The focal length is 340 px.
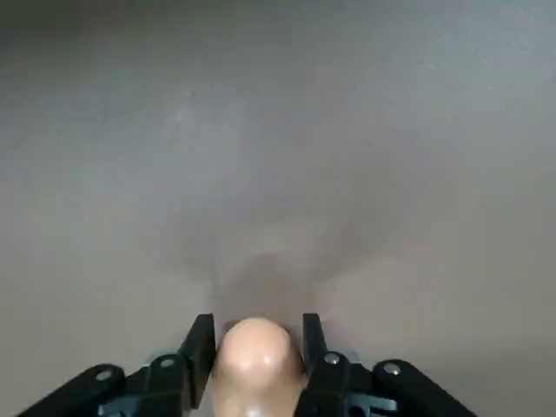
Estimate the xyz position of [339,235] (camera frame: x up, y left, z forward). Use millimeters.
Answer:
(-13, -31, 176)

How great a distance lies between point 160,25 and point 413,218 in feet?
0.568

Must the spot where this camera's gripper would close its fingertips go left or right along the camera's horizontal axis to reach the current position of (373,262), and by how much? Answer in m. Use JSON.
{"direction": "right", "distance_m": 0.057}

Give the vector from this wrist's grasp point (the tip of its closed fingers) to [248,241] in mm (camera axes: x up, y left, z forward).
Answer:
(38, 7, 20)

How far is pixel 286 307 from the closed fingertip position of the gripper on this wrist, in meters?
0.022

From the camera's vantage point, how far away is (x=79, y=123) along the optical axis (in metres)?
0.179

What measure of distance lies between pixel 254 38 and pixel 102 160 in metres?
0.106

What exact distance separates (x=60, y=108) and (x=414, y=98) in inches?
7.56

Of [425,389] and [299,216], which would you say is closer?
[425,389]

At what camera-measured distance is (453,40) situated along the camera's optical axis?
18.5 centimetres

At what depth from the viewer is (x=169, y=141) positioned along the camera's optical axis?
0.179m

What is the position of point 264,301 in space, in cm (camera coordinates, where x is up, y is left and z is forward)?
(-4.7, 0.8, 17.3)

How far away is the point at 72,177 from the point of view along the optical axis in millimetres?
177

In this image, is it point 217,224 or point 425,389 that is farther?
point 217,224

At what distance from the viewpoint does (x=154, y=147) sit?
0.179 m

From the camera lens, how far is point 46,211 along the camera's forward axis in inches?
6.92

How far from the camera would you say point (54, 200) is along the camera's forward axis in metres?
0.176

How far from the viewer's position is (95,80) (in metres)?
0.181

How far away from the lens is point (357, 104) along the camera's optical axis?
18.2cm

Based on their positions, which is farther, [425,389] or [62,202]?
[62,202]

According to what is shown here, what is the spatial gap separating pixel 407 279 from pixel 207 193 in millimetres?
114

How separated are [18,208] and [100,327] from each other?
2.99 inches

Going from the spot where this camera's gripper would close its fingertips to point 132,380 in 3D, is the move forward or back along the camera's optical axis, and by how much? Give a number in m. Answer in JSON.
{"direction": "back", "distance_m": 0.049}

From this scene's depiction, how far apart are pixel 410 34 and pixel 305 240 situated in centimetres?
12.8

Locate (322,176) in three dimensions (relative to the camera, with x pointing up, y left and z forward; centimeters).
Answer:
(1.8, -2.3, 17.8)
